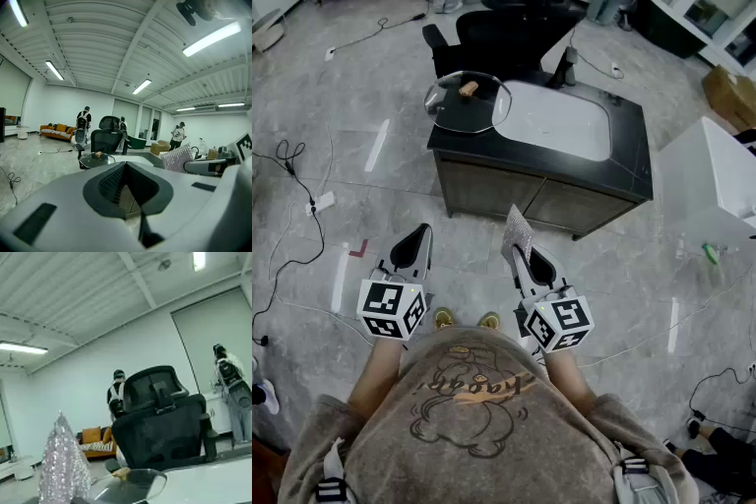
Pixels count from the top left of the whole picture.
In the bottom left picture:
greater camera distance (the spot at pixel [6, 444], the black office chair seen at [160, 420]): spot at pixel [6, 444]
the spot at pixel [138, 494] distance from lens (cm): 55
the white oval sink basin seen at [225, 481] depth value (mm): 540
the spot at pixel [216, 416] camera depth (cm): 313
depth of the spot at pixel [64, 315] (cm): 322
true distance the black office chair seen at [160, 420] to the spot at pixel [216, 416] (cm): 263
